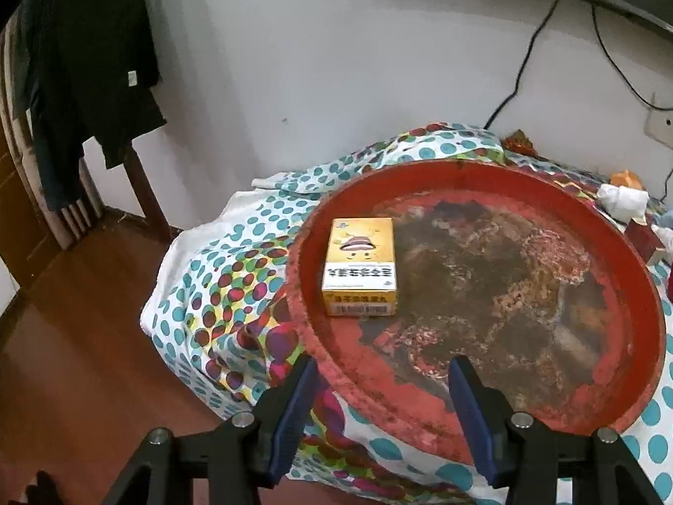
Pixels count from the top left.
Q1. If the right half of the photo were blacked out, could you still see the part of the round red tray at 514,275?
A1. No

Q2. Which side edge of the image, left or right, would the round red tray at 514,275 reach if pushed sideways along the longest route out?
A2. Left

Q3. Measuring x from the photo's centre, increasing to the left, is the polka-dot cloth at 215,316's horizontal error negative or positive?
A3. Positive

